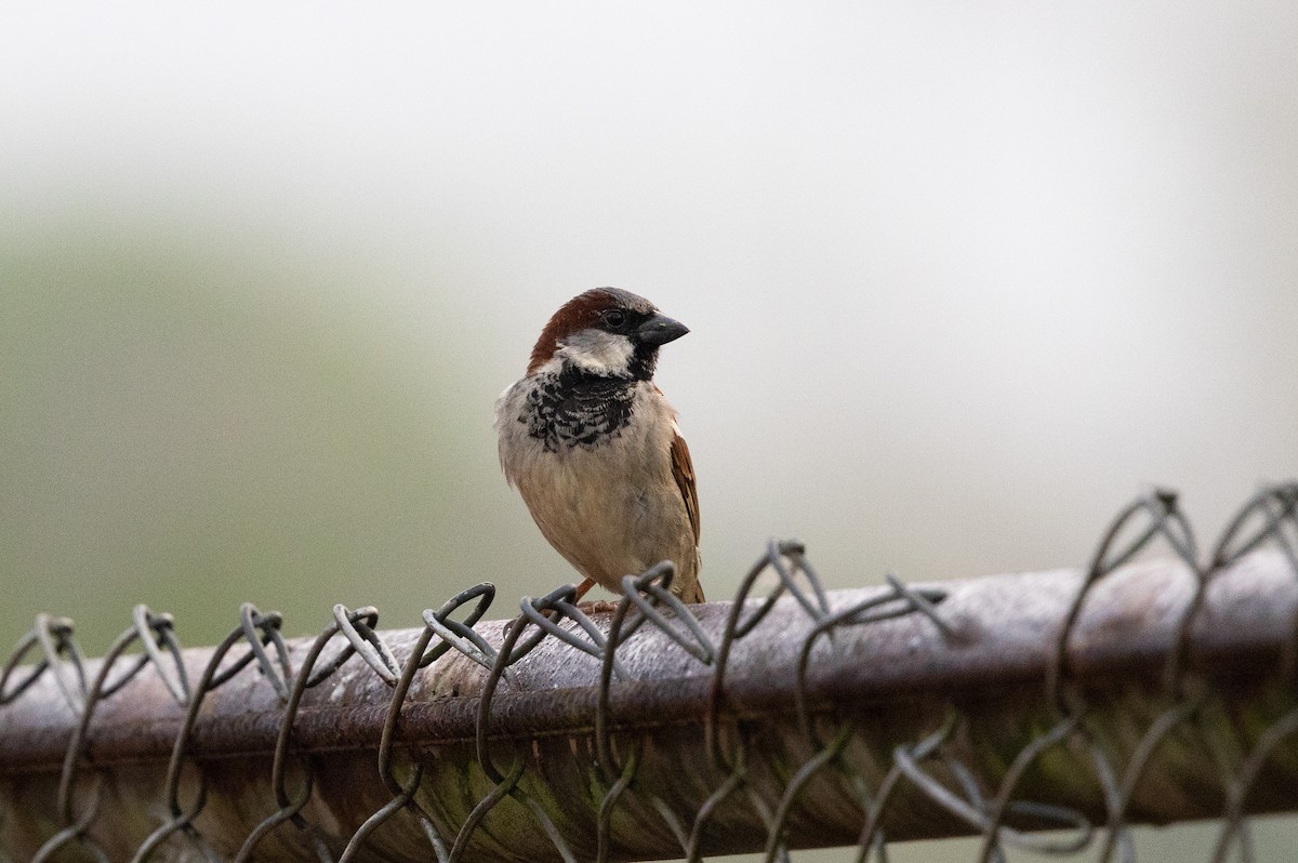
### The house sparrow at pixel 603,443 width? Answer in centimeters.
4.6

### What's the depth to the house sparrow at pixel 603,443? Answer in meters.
0.559

